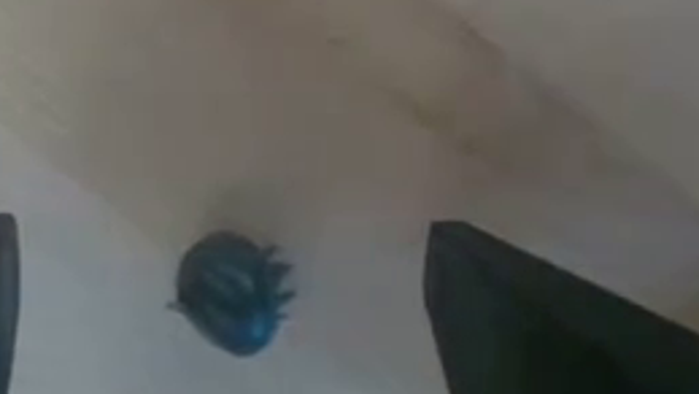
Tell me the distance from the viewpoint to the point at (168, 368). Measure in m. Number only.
0.127
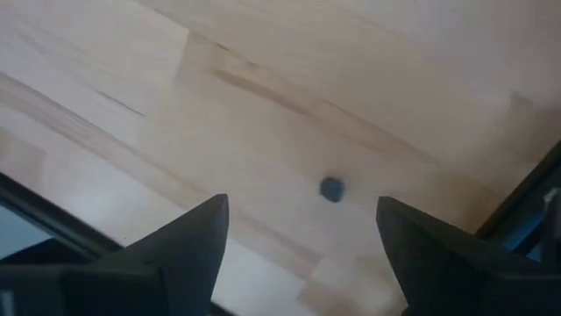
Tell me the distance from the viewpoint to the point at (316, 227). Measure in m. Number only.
0.193
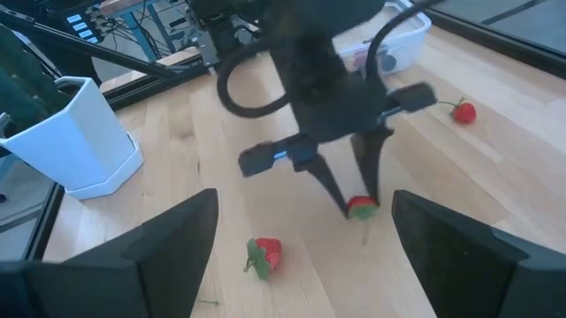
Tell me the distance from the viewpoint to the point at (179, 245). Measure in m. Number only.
0.075
